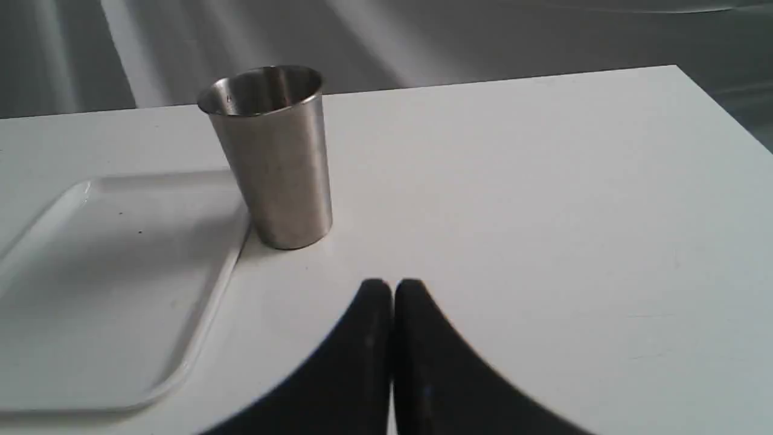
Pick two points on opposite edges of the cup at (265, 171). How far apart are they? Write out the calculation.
True size ≈ 13.8 cm
Opposite edges: (258, 68), (271, 246)
Size in pixels = √((271 − 258)² + (246 − 68)²) = 178 px
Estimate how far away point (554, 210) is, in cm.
43.6
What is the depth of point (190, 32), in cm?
98.4
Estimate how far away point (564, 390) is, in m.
0.300
